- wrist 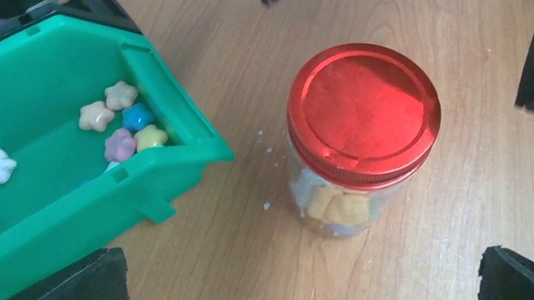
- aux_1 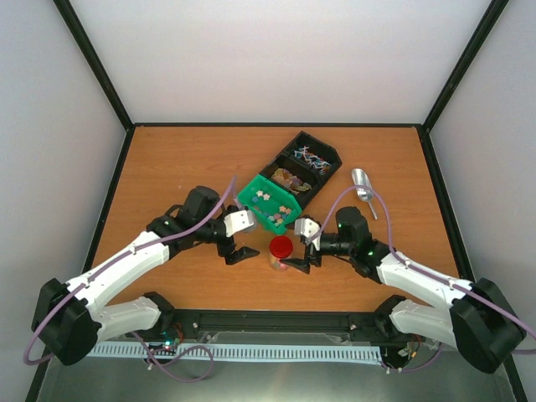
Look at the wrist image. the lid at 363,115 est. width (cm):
5.9
